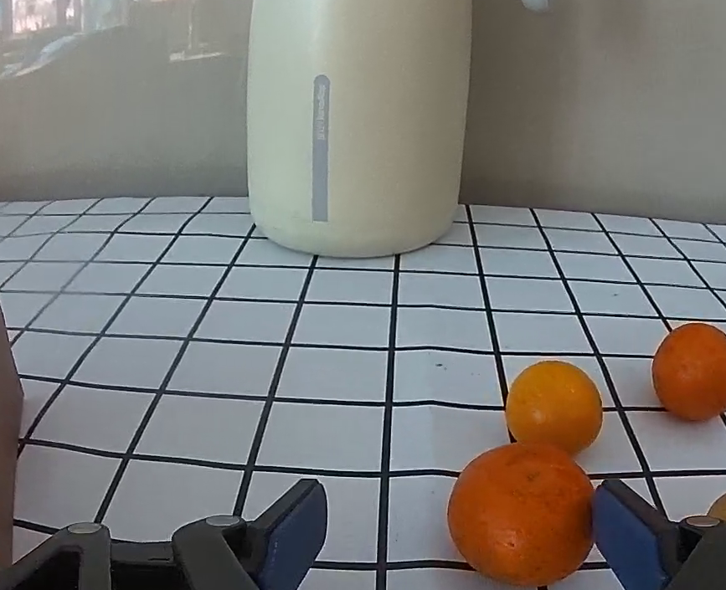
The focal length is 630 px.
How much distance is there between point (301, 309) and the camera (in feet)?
0.996

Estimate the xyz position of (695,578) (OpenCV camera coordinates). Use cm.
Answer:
(4.5, 3.9, 7.1)

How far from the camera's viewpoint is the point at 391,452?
0.698ft

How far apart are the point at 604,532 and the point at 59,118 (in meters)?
0.503

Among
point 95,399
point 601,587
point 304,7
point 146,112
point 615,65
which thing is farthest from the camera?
point 146,112

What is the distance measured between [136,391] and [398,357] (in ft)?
0.366

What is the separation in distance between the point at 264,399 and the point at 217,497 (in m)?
0.054

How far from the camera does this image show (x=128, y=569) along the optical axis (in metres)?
0.084

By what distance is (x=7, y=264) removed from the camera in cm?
35.2

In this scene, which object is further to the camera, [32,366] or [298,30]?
[298,30]

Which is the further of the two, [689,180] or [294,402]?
[689,180]

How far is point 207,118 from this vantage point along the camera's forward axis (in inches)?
18.03

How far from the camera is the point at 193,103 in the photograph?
17.86 inches

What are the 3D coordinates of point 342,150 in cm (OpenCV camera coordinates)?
(-1.2, -7.5, 31.9)

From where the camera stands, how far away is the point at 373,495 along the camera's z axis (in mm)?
194

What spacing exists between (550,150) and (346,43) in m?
0.208

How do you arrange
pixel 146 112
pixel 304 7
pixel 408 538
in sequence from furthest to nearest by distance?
pixel 146 112 > pixel 304 7 > pixel 408 538

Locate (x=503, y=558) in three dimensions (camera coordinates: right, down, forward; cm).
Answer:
(3.4, 6.6, 14.4)

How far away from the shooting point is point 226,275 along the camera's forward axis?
0.337m

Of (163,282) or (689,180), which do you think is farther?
(689,180)

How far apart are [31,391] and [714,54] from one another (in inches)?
19.18

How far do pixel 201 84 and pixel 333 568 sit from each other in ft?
1.260

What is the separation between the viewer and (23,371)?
254 mm
